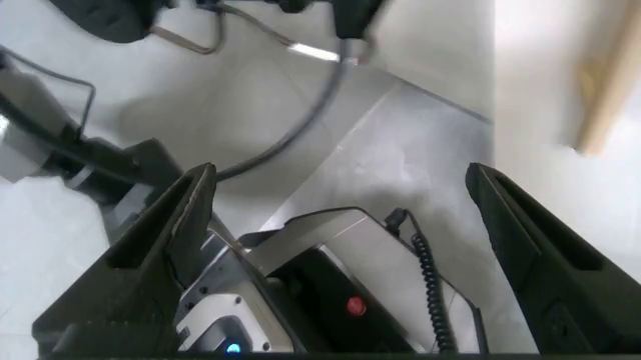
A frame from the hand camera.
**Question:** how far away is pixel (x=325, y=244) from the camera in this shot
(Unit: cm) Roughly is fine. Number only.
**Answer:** 76

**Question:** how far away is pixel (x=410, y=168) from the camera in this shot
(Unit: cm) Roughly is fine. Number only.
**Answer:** 83

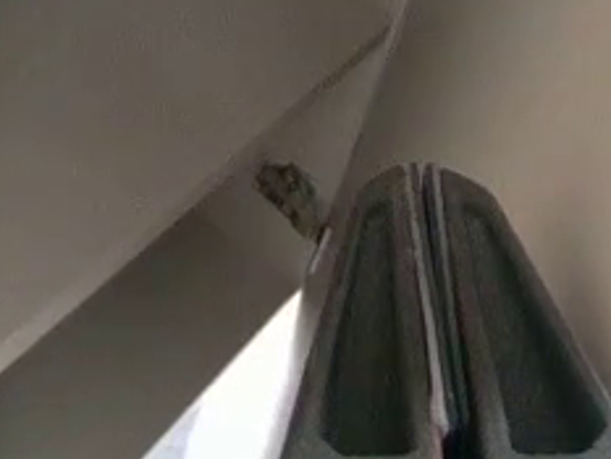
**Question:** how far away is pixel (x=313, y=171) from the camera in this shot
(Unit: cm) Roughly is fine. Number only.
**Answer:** 61

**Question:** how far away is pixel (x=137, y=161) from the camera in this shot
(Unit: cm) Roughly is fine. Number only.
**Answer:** 40

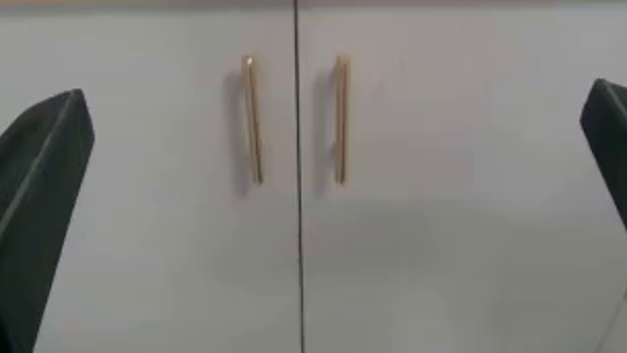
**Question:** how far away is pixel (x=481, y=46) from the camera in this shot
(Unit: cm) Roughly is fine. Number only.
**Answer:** 55

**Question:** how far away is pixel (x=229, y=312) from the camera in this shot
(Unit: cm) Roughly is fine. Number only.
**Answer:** 80

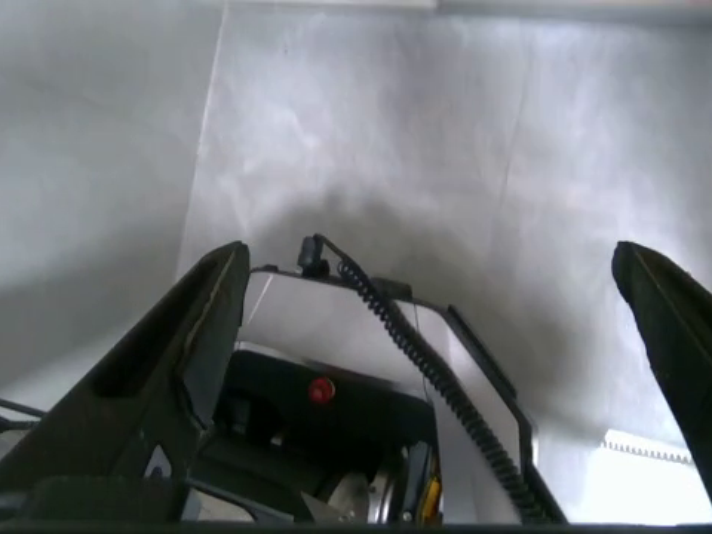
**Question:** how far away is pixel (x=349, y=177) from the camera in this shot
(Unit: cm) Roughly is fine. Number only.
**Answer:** 82

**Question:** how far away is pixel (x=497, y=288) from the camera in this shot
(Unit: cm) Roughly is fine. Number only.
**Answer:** 72

